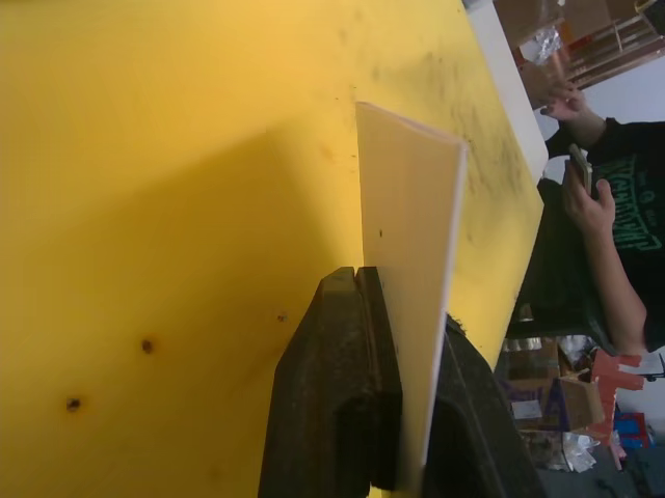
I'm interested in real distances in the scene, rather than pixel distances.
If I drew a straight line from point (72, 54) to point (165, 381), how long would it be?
0.071 m
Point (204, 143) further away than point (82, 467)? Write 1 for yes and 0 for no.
1
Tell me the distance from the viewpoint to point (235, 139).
0.113 m
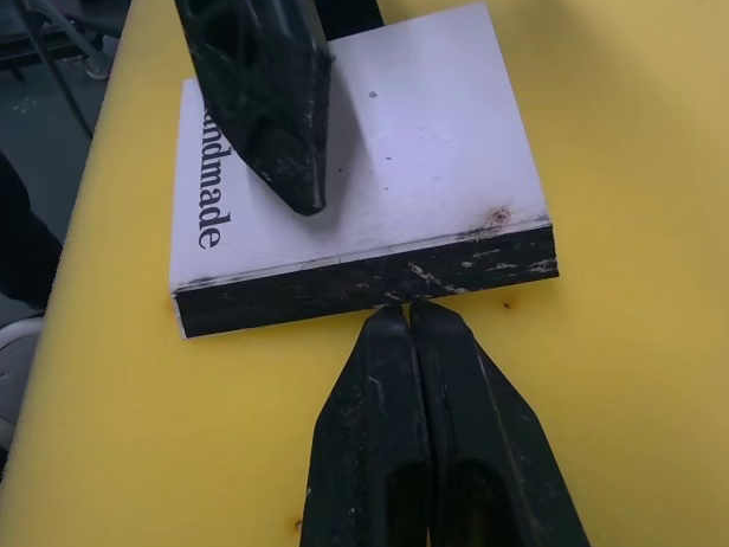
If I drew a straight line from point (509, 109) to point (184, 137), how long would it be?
0.081 m
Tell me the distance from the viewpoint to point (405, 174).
0.103 m
